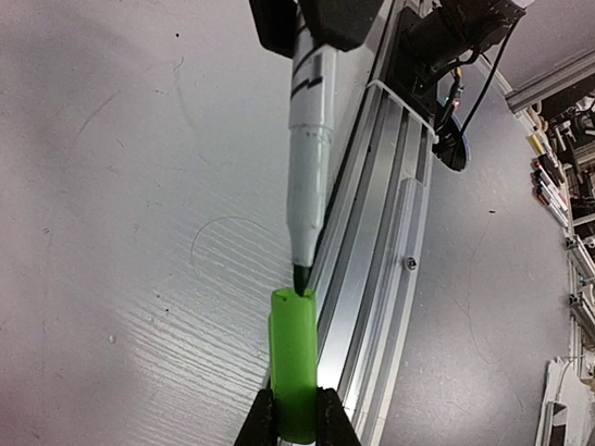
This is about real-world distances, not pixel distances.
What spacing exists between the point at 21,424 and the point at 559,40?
0.796 m

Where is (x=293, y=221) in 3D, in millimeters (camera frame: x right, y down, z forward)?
(-1, 0, 77)

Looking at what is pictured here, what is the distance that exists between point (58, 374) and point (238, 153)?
17.6 centimetres

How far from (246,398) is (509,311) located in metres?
0.325

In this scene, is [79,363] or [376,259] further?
[376,259]

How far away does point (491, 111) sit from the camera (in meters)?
0.518

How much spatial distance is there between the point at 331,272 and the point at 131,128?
0.526ft

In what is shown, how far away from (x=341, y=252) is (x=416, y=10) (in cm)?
43.0

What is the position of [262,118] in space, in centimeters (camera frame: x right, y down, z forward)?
(-2.6, -7.8, 26.7)

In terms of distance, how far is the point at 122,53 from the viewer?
21.5 cm

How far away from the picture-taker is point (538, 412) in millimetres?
366

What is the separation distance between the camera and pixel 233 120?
25.1cm

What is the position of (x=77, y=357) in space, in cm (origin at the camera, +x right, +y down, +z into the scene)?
(-11.0, 6.8, 15.6)

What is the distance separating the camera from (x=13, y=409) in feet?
0.420

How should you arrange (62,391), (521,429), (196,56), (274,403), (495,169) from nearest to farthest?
(274,403) < (62,391) < (196,56) < (521,429) < (495,169)

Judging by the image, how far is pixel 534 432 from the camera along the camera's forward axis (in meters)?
0.351

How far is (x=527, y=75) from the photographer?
56.0 cm

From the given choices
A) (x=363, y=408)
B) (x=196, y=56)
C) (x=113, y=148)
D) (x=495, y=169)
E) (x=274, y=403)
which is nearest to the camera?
(x=274, y=403)

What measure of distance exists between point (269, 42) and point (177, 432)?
0.189 meters

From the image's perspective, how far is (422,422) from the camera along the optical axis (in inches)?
9.95

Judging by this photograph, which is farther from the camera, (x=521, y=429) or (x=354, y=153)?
(x=521, y=429)

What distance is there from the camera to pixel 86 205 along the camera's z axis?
0.591ft
